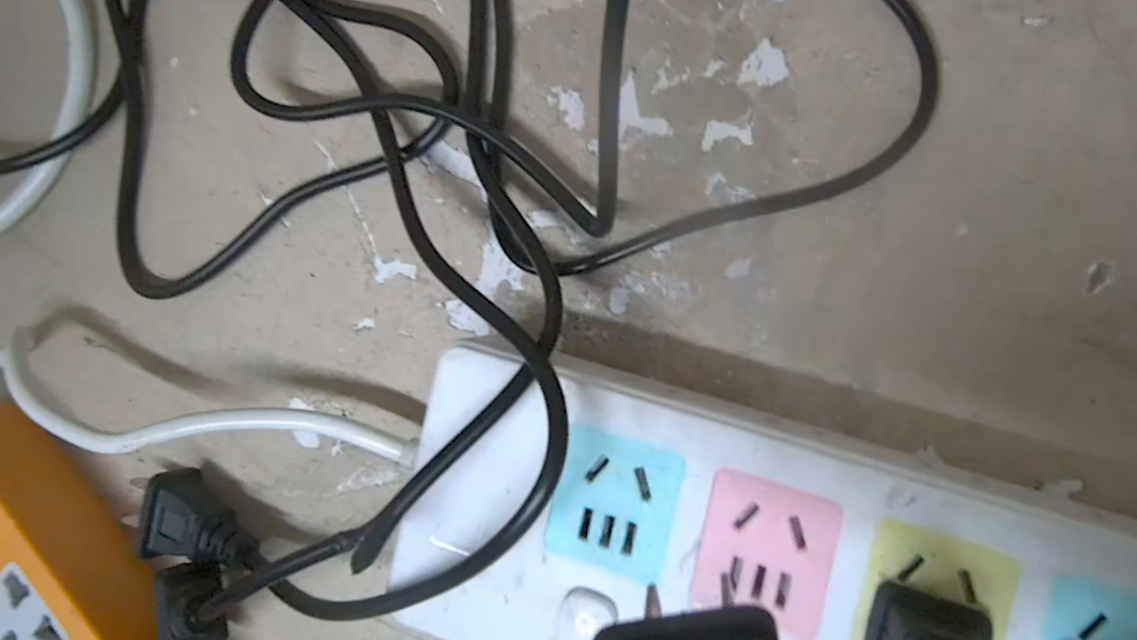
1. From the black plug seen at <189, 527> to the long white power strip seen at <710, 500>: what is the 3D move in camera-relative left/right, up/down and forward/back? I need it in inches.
6.7 right, then 0.9 up, then 2.0 back
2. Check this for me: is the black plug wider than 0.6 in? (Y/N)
Y
